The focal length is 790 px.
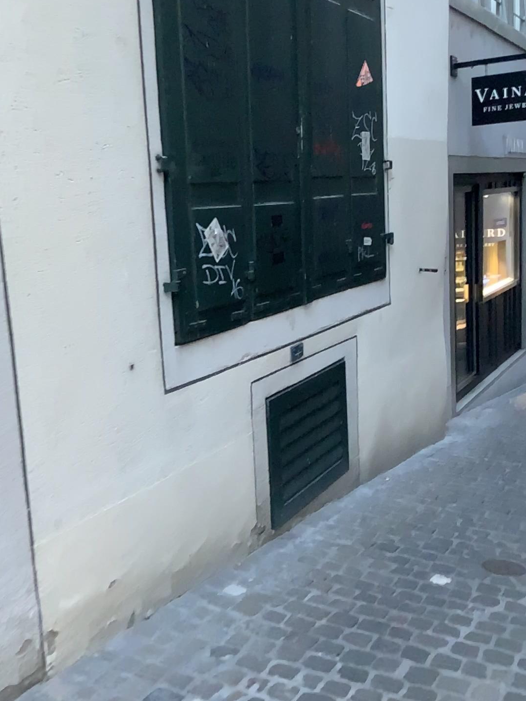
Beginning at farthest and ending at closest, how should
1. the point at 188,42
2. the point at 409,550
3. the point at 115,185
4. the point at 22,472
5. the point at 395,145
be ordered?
the point at 395,145 > the point at 409,550 > the point at 188,42 > the point at 115,185 > the point at 22,472

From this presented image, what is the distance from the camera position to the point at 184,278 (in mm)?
2922

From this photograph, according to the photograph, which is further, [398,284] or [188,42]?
[398,284]

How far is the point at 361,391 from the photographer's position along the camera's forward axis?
4.45 metres

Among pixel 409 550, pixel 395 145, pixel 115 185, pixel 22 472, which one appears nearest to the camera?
pixel 22 472

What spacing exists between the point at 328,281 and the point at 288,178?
2.13 ft

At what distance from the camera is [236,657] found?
258 centimetres

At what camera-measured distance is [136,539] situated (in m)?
2.76

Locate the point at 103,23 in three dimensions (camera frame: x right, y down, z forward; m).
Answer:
(-0.50, -1.03, 2.45)

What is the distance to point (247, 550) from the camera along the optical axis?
3.47 m

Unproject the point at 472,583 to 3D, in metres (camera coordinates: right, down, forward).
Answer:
(0.85, 0.94, 3.24)

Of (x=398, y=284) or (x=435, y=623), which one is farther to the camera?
(x=398, y=284)

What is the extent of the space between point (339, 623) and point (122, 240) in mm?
1541

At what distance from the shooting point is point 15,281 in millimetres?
2218

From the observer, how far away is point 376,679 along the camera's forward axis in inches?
97.8

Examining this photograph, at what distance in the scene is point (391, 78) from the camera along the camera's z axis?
457 cm

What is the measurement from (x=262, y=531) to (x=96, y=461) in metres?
1.27

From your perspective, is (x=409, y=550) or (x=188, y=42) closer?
(x=188, y=42)

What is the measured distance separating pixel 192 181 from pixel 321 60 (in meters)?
1.26

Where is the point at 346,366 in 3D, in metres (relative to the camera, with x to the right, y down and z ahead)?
(0.45, 0.08, 4.24)

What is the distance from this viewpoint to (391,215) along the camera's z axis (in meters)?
4.65

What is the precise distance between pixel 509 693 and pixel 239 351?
5.21ft

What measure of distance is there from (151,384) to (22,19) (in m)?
1.25
